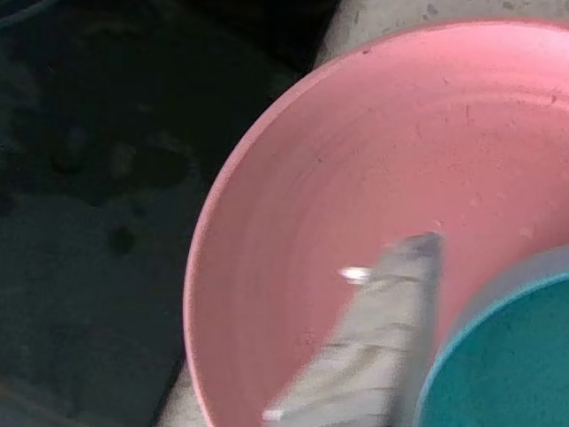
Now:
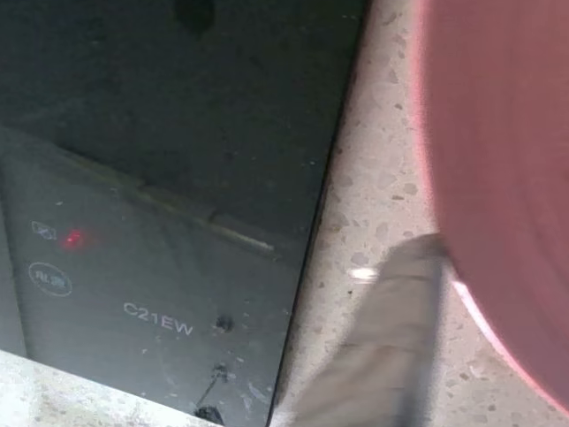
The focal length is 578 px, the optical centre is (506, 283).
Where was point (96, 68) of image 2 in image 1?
[42, 269]
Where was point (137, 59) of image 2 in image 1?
[72, 266]
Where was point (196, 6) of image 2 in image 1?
[121, 241]
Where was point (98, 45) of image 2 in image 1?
[48, 256]
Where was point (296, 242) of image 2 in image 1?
[154, 393]
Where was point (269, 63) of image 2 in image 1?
[160, 275]
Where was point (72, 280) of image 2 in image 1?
out of view
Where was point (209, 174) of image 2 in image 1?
[101, 341]
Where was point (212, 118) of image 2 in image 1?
[113, 305]
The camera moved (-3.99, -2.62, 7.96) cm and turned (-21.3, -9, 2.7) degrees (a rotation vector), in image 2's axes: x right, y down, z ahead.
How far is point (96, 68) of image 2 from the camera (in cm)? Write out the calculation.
Same point in image 1: (42, 269)
Lens distortion: too large to triangulate
Depth ≈ 12.7 cm
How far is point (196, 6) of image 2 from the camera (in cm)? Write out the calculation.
Same point in image 1: (121, 241)
Lens distortion: small
Without the rotation = (121, 241) rotated by (21.3, 9, -2.7) degrees = (207, 40)
Disparity in y = 40 − 6 = 34 px
Pixels from centre = 40 − 283 = -243 px
Depth = (focal length × move down − pixels from centre × move ahead) ÷ disparity = (578 × (-2.62) − (-243) × 7.96) ÷ 34 = (-1514.36 − (-1934.28)) ÷ 34 = 419.92 ÷ 34 = 12.4 cm
